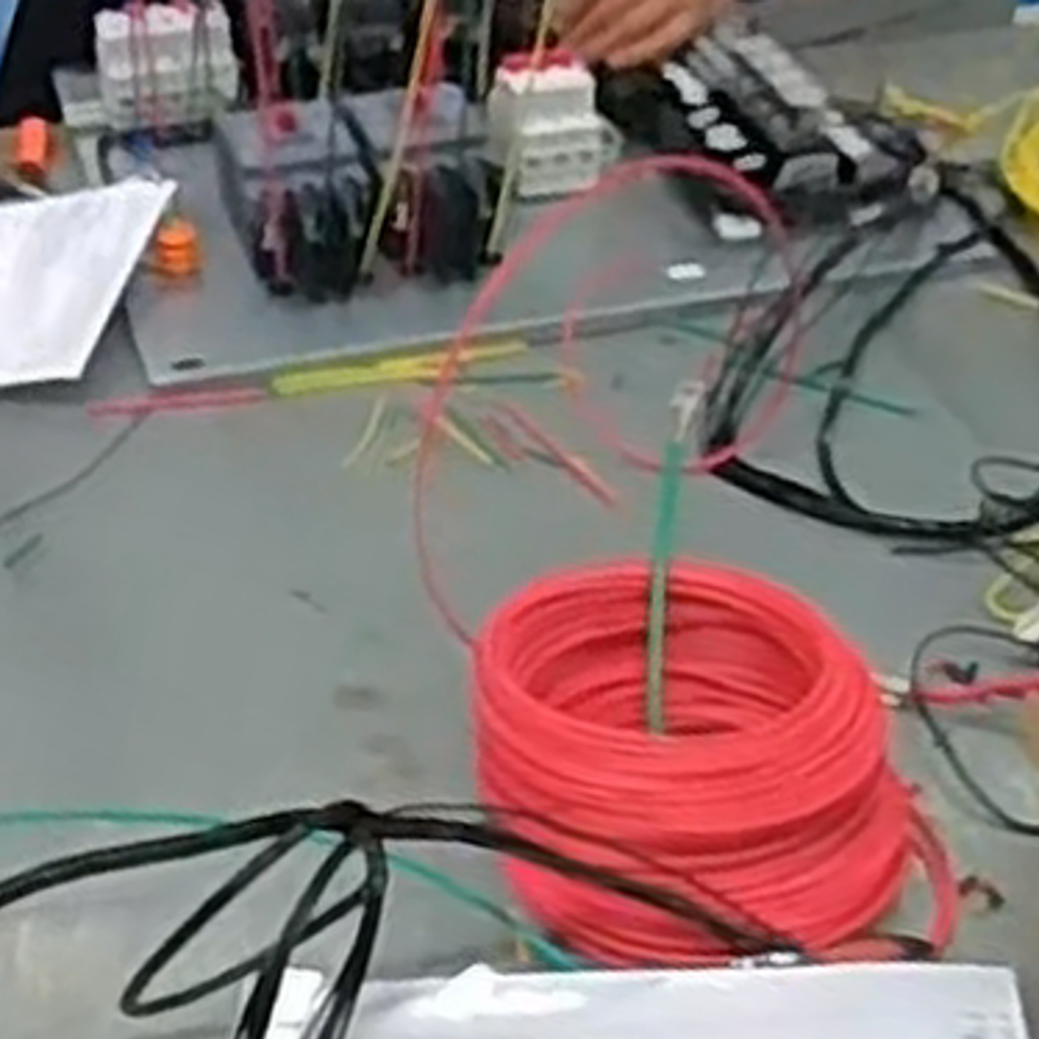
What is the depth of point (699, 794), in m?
0.831
